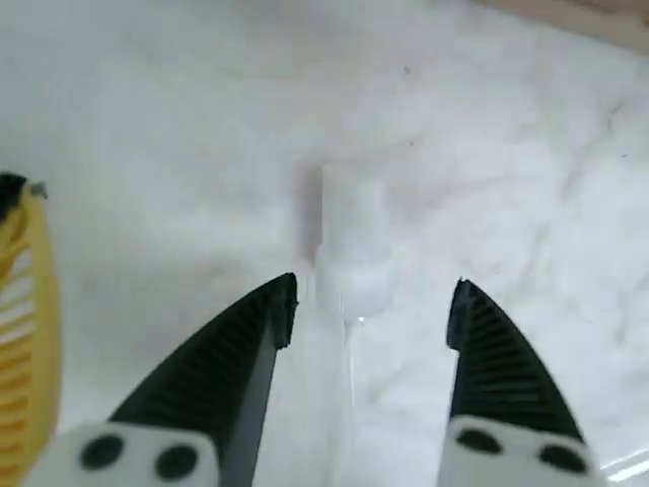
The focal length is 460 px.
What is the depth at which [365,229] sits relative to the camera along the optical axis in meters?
0.137

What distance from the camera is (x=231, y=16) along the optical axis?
0.119 metres

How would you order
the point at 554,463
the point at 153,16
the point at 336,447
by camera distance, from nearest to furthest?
the point at 554,463 → the point at 153,16 → the point at 336,447

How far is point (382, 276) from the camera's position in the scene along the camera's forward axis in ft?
0.463

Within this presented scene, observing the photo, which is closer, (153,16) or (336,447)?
(153,16)

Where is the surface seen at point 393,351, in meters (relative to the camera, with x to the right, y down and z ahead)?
(0.020, 0.037, 0.155)

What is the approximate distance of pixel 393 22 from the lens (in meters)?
0.119

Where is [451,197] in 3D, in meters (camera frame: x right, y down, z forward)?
(0.035, -0.014, 0.135)

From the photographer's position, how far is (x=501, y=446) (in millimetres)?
75

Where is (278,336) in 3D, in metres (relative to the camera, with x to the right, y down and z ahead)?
(-0.015, 0.025, 0.122)

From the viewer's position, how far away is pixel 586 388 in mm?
159

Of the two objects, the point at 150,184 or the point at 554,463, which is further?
the point at 150,184

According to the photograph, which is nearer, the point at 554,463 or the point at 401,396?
the point at 554,463

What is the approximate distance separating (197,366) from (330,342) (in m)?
0.065

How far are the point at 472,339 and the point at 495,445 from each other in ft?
0.110

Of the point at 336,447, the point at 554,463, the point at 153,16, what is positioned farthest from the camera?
the point at 336,447

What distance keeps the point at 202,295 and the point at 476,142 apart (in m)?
0.097

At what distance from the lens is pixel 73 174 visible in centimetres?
13.6

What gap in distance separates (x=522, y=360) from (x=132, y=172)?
11.6 centimetres

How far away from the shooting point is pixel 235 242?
14.3 centimetres

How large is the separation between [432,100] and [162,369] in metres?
0.095

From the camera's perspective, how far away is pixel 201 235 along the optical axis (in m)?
0.142

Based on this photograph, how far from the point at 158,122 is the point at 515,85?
99 mm
